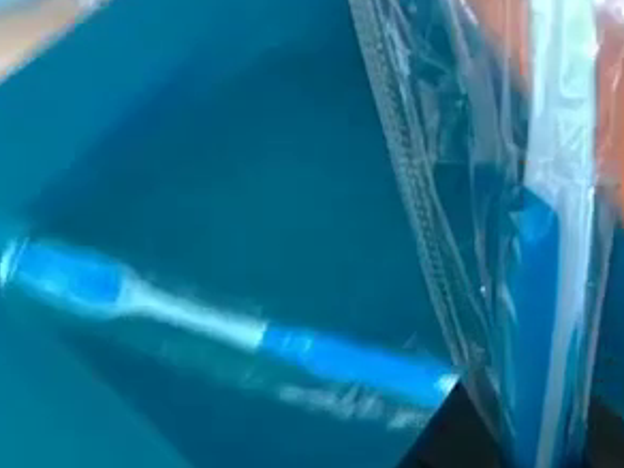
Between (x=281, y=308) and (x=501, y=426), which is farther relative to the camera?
(x=281, y=308)

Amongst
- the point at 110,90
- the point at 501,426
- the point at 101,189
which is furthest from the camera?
the point at 101,189

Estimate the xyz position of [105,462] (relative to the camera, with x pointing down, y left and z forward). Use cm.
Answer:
(6.0, 5.2, 19.0)

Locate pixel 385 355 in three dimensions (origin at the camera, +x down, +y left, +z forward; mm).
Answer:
(35, -21, 195)

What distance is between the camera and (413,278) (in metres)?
0.20

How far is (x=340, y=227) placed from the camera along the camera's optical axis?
0.644 feet

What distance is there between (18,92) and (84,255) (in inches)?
2.31

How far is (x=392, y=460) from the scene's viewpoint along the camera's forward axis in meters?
0.20

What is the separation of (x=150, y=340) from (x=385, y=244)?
6.7cm

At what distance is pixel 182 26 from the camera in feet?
0.52

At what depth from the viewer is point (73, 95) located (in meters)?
0.15

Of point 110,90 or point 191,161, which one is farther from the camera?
point 191,161

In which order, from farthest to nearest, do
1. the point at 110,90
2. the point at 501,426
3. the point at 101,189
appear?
the point at 101,189, the point at 110,90, the point at 501,426

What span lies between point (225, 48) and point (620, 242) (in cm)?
10.6

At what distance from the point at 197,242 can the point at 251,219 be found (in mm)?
15

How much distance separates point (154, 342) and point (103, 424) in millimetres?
24

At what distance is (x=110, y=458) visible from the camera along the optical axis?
190mm

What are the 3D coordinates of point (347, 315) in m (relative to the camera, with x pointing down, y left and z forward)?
(0.023, -0.010, 0.196)

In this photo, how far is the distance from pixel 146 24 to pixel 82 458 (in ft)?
0.36

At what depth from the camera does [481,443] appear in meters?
0.08

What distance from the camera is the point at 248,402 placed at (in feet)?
0.64

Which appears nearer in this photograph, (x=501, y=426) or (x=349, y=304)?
(x=501, y=426)

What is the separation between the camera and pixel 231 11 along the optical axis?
16.7 centimetres
